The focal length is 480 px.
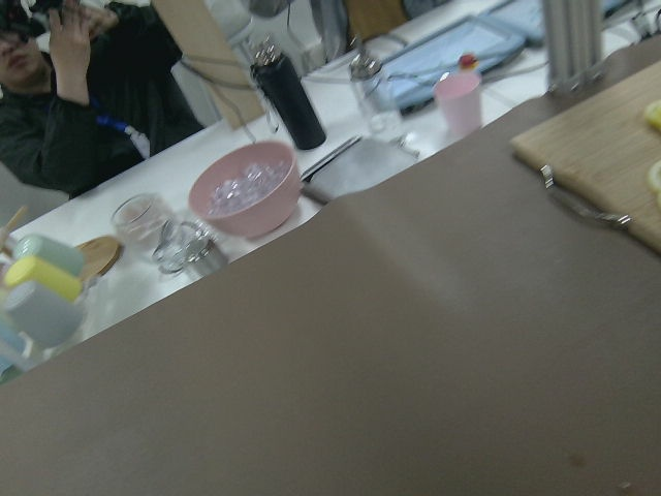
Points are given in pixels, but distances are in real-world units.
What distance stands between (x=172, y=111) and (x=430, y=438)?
4.066 feet

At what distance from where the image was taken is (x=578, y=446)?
1.121 feet

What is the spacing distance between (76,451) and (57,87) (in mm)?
808

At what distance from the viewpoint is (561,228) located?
18.66 inches

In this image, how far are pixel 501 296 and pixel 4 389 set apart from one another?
625 mm

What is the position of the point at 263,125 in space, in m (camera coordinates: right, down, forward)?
(-0.154, -0.287, 1.101)

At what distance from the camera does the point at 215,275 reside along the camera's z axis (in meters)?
0.62

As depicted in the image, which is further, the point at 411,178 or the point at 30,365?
the point at 30,365

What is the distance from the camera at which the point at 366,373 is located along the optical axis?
0.45 meters

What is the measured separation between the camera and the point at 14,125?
1.20m

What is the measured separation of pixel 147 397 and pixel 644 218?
1.724 feet

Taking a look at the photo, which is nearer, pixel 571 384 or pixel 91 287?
pixel 571 384

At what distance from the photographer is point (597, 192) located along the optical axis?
467mm

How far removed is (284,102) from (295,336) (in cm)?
52.0

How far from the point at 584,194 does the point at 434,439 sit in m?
0.29

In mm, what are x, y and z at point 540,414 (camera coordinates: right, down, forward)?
(160, 125, 366)

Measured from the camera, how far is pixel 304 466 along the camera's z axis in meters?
0.41

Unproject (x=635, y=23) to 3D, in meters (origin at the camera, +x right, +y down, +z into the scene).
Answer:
(0.524, -0.391, 0.820)

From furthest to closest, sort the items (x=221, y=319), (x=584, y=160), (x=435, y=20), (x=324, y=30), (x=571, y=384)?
1. (x=324, y=30)
2. (x=435, y=20)
3. (x=221, y=319)
4. (x=584, y=160)
5. (x=571, y=384)

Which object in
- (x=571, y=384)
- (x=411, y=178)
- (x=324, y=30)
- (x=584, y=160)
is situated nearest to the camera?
(x=571, y=384)

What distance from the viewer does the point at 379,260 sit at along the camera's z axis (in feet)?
1.75

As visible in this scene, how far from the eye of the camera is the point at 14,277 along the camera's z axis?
2.276ft

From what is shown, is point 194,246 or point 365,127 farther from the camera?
point 365,127
